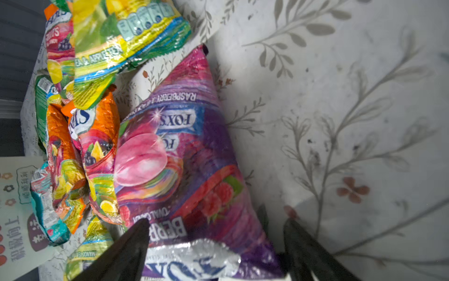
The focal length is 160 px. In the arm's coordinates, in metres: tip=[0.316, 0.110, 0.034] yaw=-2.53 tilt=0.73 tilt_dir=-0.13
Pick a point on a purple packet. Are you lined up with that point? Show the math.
Purple packet: pixel (185, 150)
Where the gripper would land, going straight down: (214, 226)
Gap right in the picture: about -0.015 m
Gap up in the picture: about 0.042 m
Picture right, in the arm's axes = (cos(yaw), sin(yaw)) = (cos(-2.53), sin(-2.53)) = (-0.819, -0.574)
Picture up, in the arm's axes = (-sin(yaw), cos(yaw)) = (0.574, -0.819)
Move = gap right * picture right + gap up * picture up = -0.015 * (-0.819, -0.574) + 0.042 * (0.574, -0.819) = (0.036, -0.026) m
New position = tip + move = (0.316, 0.110) + (0.036, -0.026) = (0.352, 0.084) m
Length of the move = sqrt(0.036^2 + (-0.026)^2) = 0.044 m
Lined up (within 0.02 m)? 0.044 >= 0.02, so no
